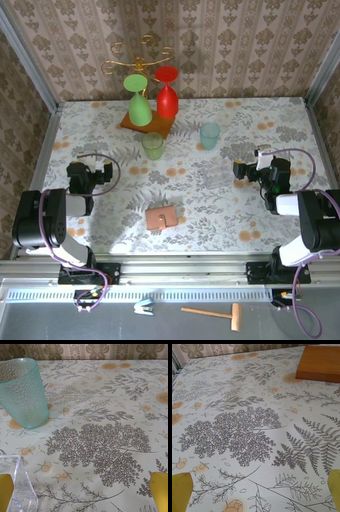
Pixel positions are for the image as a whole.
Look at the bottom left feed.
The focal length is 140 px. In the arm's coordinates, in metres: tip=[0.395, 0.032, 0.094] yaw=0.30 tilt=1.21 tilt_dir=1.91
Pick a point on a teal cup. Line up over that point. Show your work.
Teal cup: pixel (17, 392)
Where the gripper would land: (89, 510)
Offset right in the image ≈ -0.080 m
Offset up in the image ≈ 0.116 m
Image right, in the arm's axes = (cos(yaw), sin(yaw)) = (cos(0.30), sin(0.30)) = (0.955, 0.296)
Image up, in the arm's axes = (-sin(yaw), cos(yaw)) = (-0.296, 0.955)
Move = offset right · image right + offset up · image up = -0.080 · (0.955, 0.296) + 0.116 · (-0.296, 0.955) = (-0.111, 0.087) m
Goal = tip + move = (0.395, 0.032) + (-0.111, 0.087) = (0.284, 0.119) m
Distance to move = √((-0.111)² + 0.087²) = 0.141 m
Lined up before moving (within 0.02 m)? 0.141 ≥ 0.02, so no
